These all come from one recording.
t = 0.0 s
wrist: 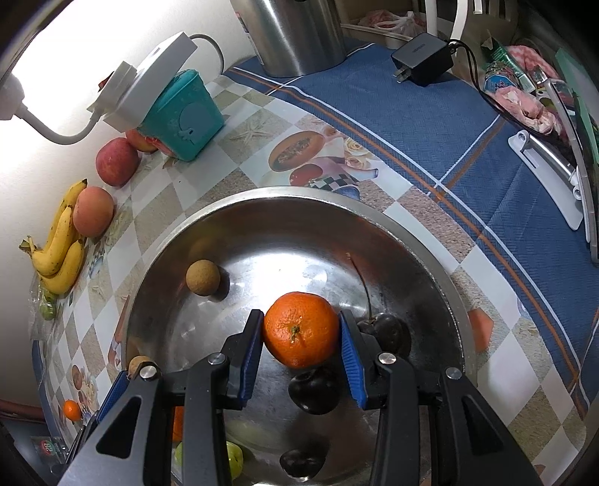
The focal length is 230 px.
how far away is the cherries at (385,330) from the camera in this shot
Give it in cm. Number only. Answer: 10.4
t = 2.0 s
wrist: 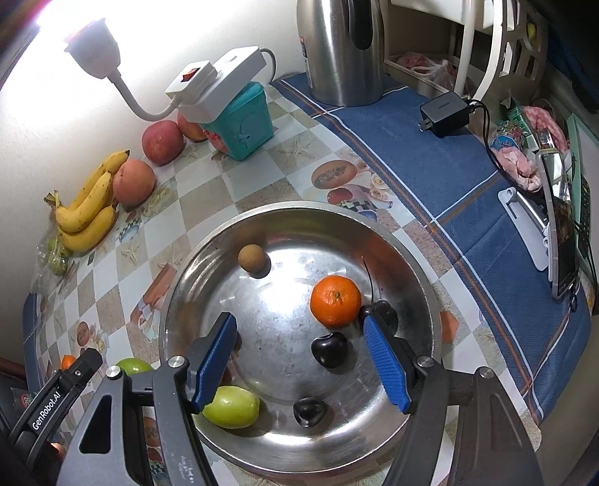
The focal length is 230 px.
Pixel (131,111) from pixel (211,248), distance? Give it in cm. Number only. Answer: 33.5
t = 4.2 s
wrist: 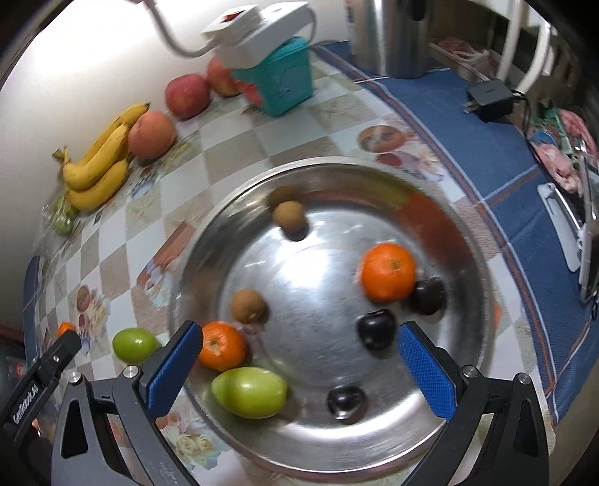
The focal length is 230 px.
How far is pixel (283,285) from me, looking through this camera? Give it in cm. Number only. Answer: 17.4
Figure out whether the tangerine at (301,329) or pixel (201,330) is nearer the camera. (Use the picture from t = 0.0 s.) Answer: tangerine at (301,329)
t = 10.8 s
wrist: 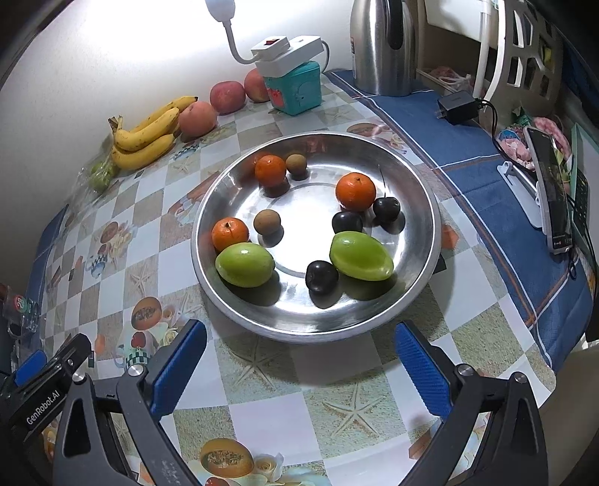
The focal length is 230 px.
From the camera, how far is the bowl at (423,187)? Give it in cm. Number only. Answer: 18.6
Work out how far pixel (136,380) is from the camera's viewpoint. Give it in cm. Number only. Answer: 5.4
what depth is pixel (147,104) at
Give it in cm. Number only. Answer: 35.0
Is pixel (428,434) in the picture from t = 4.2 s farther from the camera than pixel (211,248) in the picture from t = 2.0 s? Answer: No.
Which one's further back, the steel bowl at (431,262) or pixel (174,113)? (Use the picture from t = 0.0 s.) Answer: pixel (174,113)
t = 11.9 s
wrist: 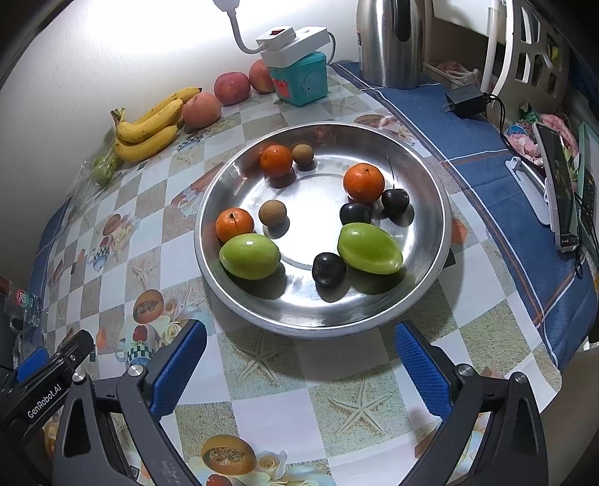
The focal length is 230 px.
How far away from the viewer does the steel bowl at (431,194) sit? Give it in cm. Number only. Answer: 17.7
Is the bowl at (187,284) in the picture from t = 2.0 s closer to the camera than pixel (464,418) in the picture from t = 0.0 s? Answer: No.
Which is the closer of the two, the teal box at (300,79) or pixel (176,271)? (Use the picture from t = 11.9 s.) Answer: pixel (176,271)
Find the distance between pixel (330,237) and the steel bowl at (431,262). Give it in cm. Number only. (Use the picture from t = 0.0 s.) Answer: 5.9
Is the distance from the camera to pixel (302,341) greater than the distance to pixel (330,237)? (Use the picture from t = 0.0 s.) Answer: No.
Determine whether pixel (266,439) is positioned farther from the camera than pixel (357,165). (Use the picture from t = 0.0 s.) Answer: No.
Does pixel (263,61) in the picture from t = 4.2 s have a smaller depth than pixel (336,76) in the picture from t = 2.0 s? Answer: Yes.
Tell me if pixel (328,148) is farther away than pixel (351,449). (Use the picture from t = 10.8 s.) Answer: Yes.
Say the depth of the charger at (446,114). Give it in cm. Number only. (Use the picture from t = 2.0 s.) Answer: 20.7
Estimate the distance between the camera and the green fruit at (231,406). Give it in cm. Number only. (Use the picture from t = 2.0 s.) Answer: 14.1
